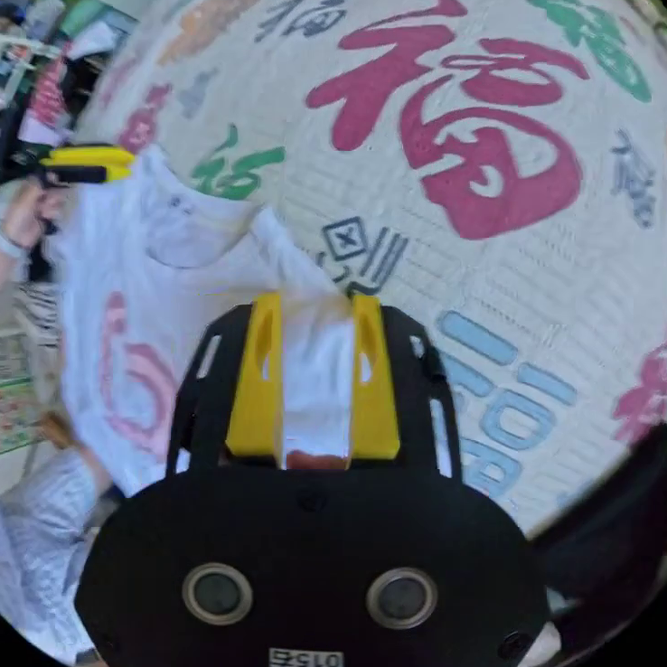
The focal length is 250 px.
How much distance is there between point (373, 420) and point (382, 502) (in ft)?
0.080

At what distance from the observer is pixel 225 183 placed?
18.3 centimetres

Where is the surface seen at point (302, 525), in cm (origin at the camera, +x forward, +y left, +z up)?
(4.4, 0.6, -3.9)

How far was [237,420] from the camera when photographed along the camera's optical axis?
0.067 metres

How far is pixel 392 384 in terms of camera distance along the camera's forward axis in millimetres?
80

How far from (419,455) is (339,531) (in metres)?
0.030

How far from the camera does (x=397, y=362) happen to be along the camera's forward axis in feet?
0.283

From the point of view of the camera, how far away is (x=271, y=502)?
0.154ft

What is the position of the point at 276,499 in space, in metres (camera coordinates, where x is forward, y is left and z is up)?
(0.047, 0.012, -0.036)

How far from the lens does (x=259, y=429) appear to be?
6.6 centimetres

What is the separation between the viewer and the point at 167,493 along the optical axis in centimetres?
4.5

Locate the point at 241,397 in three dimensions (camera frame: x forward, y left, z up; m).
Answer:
(0.073, 0.027, -0.020)

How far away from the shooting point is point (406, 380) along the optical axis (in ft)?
0.266

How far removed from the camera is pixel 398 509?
0.047 meters
